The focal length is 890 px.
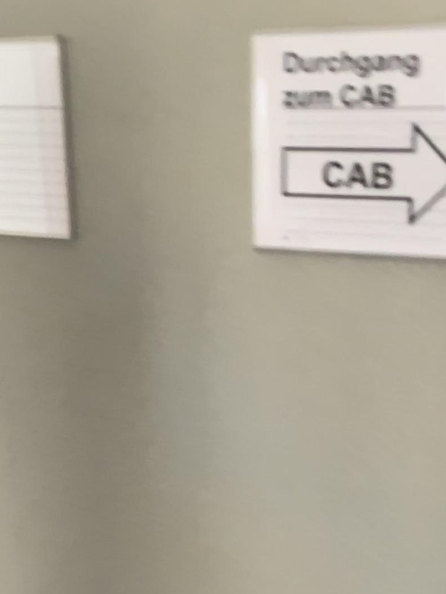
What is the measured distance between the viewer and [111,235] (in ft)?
3.26

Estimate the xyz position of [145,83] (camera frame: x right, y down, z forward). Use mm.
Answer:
(-80, -220, 942)

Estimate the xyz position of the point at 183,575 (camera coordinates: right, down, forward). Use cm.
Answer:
(-5, 33, 104)

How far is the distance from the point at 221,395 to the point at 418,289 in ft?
0.83

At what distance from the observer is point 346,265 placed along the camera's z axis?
0.89 m

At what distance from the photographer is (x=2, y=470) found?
1121 millimetres

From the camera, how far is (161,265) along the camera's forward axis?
38.3 inches

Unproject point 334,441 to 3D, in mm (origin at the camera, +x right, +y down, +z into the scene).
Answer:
(118, 152, 925)

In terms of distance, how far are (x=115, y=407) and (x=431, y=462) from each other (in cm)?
37

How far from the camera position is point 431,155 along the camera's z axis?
829mm

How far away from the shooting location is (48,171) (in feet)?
3.30

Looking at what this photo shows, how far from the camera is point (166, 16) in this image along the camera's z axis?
918 mm

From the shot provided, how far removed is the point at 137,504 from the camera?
3.43 ft

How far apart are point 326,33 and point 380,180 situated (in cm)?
15

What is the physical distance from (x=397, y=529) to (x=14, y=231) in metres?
0.54

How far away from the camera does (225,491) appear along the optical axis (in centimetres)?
99
